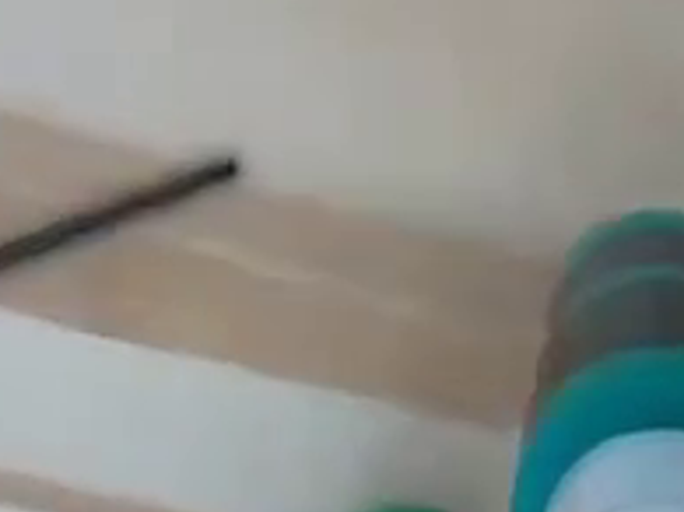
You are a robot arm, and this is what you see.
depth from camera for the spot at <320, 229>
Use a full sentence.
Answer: Measured from the camera, the spot at <320, 229> is 22.0 cm away.
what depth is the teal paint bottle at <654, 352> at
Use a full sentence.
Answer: The teal paint bottle at <654, 352> is at a depth of 11.9 cm.
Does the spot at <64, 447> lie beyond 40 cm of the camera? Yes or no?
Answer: No
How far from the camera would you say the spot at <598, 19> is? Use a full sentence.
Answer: The distance from the camera to the spot at <598, 19> is 19.9 cm.
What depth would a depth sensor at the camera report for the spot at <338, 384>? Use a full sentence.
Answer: The camera is separated from the spot at <338, 384> by 22.8 cm.
